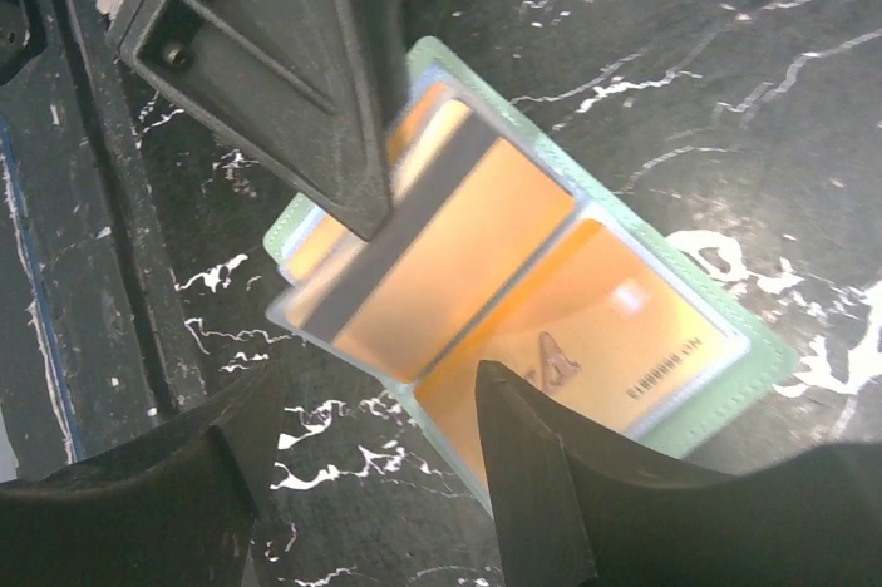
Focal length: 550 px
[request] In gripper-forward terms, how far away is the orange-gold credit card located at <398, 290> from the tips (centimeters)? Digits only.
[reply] 3.0
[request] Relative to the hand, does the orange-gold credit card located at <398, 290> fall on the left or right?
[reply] right
